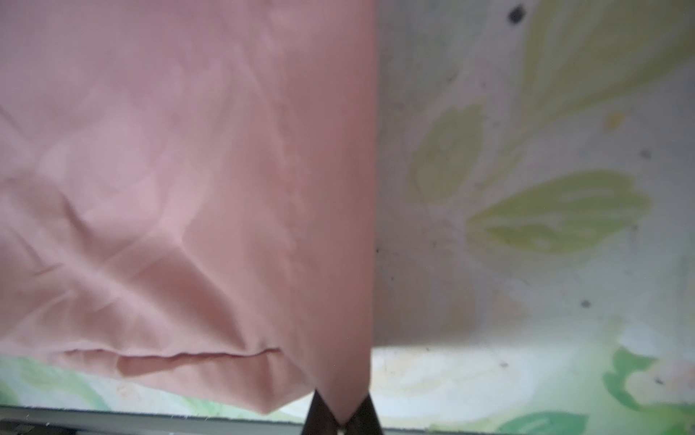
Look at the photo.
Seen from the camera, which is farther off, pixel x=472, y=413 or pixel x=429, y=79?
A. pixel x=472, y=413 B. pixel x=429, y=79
A

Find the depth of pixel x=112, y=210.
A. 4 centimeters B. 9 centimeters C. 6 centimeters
B

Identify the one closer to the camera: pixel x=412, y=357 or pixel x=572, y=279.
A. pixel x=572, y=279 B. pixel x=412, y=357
A

